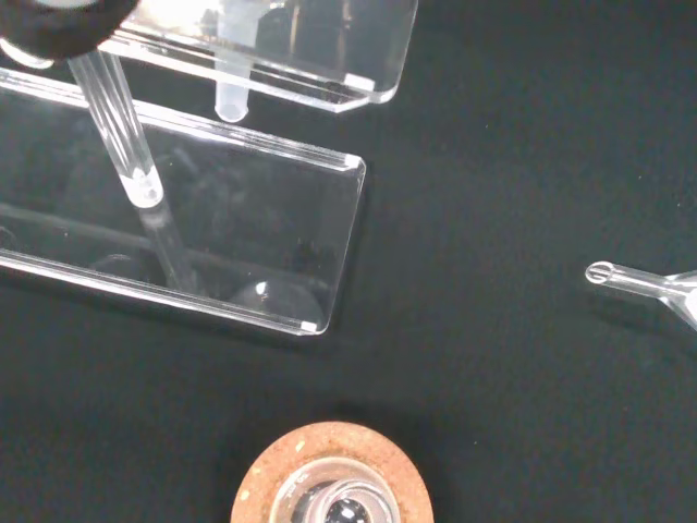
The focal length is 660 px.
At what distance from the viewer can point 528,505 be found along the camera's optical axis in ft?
0.964

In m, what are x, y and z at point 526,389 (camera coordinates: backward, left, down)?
(-0.312, -0.082, 0.059)

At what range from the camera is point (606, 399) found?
12.38 inches

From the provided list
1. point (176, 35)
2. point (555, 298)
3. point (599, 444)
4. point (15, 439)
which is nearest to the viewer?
point (176, 35)

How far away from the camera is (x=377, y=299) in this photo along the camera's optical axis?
31.9 centimetres

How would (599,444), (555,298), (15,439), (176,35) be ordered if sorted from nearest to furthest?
(176,35), (15,439), (599,444), (555,298)

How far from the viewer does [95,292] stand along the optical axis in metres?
0.305

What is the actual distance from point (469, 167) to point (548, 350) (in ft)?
0.336

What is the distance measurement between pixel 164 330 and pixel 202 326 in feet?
0.054

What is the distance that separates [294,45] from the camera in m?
0.150

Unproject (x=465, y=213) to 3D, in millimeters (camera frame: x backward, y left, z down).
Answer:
(-341, -58, -26)

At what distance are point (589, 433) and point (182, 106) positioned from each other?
0.255 meters

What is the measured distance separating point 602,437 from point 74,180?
276 millimetres

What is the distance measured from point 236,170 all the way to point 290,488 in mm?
158

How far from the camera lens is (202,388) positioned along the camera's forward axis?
296 millimetres

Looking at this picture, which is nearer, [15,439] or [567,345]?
[15,439]

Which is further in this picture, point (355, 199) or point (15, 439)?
point (355, 199)

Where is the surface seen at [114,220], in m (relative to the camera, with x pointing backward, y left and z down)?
(-0.318, 0.112, -0.020)

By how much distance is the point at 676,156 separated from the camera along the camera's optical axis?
1.204 feet

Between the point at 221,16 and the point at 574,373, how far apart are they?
0.241 m

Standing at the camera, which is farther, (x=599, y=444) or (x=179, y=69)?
(x=599, y=444)

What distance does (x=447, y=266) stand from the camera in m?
0.329

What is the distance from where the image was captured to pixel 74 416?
286mm
